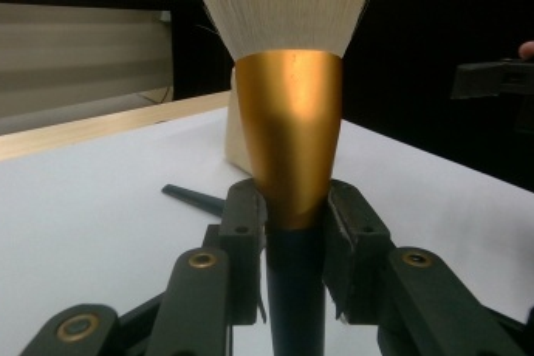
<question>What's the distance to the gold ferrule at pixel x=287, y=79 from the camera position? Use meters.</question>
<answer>about 0.073m</answer>
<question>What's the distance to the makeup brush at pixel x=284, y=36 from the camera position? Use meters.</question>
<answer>about 0.071m</answer>
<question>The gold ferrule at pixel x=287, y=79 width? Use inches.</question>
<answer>about 0.8in</answer>
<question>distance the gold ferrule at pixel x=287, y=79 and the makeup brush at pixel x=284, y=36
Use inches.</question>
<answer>about 0.4in</answer>
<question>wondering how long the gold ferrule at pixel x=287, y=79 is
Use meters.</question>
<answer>about 0.040m</answer>
